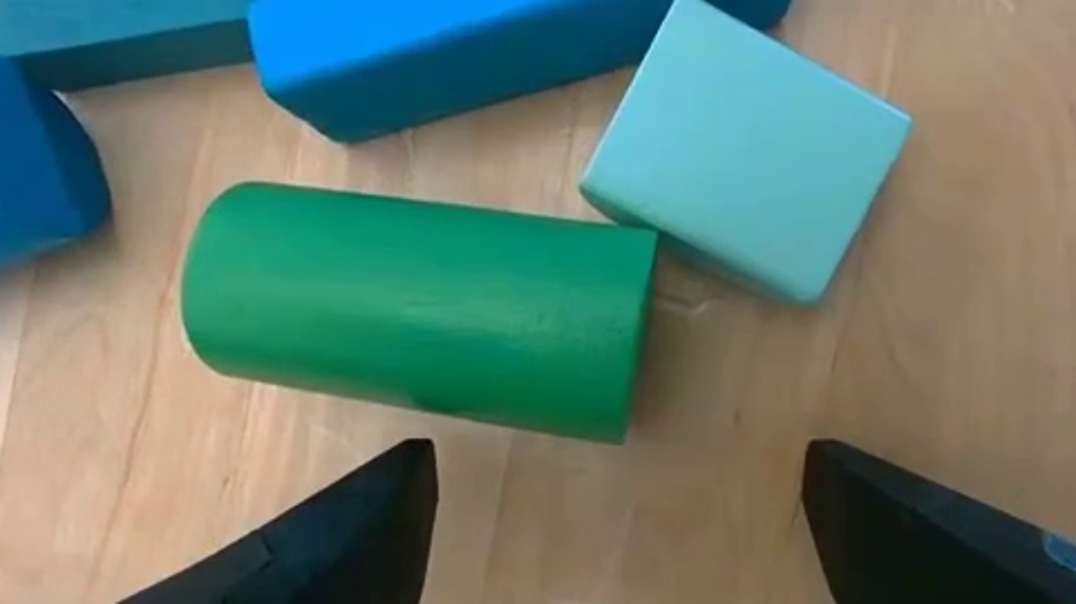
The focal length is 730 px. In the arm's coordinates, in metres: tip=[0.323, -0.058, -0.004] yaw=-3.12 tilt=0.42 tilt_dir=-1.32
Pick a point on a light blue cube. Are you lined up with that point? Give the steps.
Light blue cube: pixel (746, 148)
Going straight down, the gripper lands at: (617, 479)
Error right in the image ≈ 0.017 m
Error up in the image ≈ 0.046 m
Image right, in the arm's axes = (cos(yaw), sin(yaw)) = (cos(-3.12), sin(-3.12)) = (-1.000, -0.022)
Image up, in the arm's axes = (-sin(yaw), cos(yaw)) = (0.022, -1.000)
Move = error right · image right + error up · image up = 0.017 · (-1.000, -0.022) + 0.046 · (0.022, -1.000) = (-0.016, -0.046) m
New position = tip + move = (0.323, -0.058) + (-0.016, -0.046) = (0.307, -0.104) m
Length of the move = √((-0.016)² + (-0.046)²) = 0.049 m
Lined up (within 0.02 m)? 0.049 ≥ 0.02, so no
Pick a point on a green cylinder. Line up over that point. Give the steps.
Green cylinder: pixel (414, 312)
Going straight down, the gripper lands at: (617, 479)
Error right in the image ≈ -0.025 m
Error up in the image ≈ 0.024 m
Image right, in the arm's axes = (cos(yaw), sin(yaw)) = (cos(-3.12), sin(-3.12)) = (-1.000, -0.022)
Image up, in the arm's axes = (-sin(yaw), cos(yaw)) = (0.022, -1.000)
Move = error right · image right + error up · image up = -0.025 · (-1.000, -0.022) + 0.024 · (0.022, -1.000) = (0.026, -0.023) m
New position = tip + move = (0.323, -0.058) + (0.026, -0.023) = (0.349, -0.081) m
Length of the move = √(0.026² + (-0.023)²) = 0.035 m
Lined up already (within 0.02 m)? 0.035 ≥ 0.02, so no
